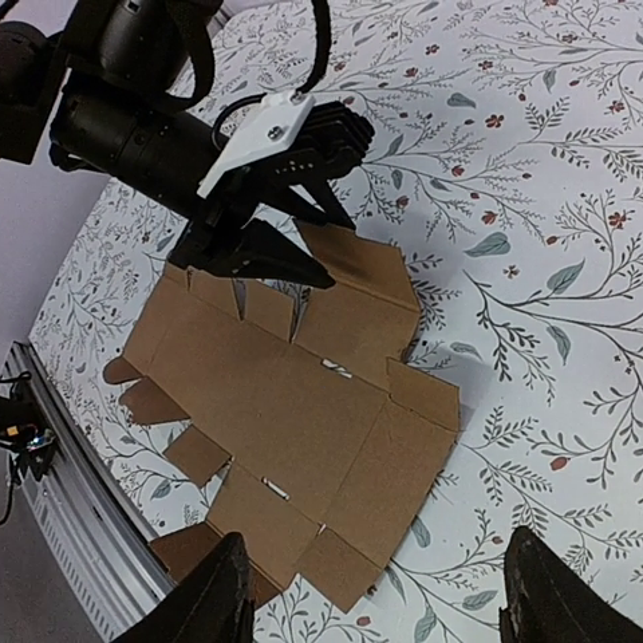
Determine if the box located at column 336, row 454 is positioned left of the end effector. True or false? true
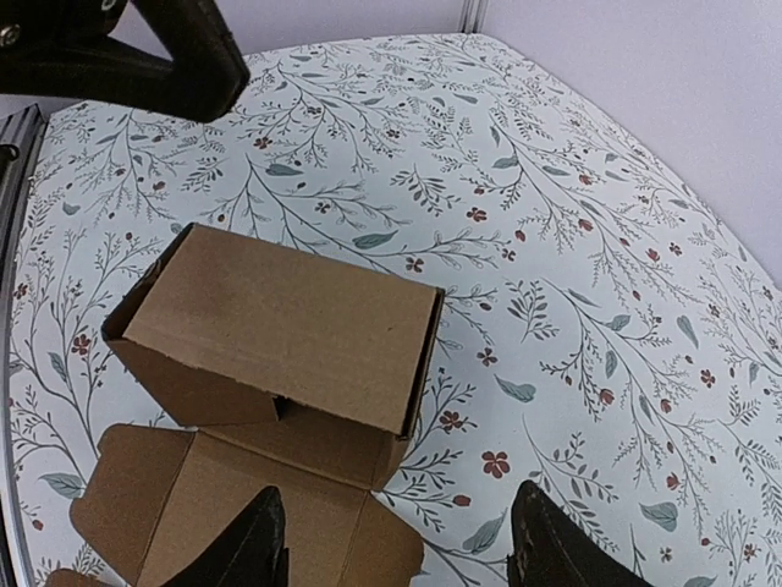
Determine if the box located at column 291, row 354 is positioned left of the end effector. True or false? true
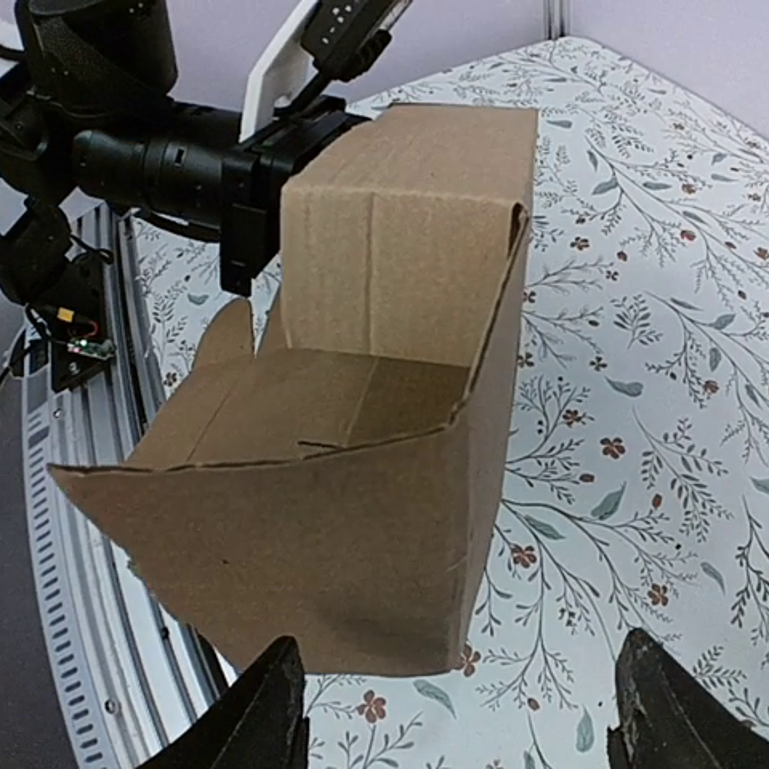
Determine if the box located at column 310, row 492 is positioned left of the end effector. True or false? true
